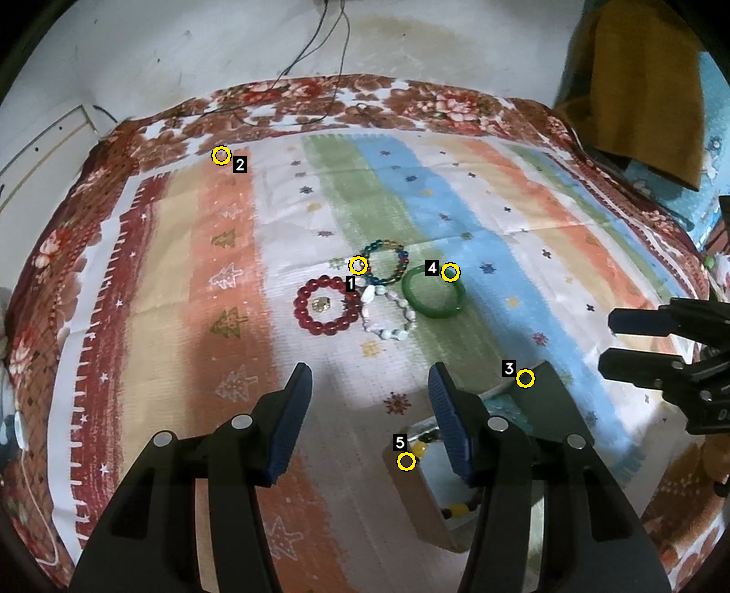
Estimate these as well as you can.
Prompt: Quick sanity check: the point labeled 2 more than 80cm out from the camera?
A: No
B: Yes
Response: A: No

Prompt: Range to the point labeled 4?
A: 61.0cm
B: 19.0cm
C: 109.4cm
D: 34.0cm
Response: D: 34.0cm

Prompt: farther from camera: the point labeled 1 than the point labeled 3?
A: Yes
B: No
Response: A: Yes

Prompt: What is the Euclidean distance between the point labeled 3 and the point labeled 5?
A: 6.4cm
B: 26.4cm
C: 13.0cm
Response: C: 13.0cm

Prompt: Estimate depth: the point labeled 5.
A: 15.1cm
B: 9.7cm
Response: A: 15.1cm

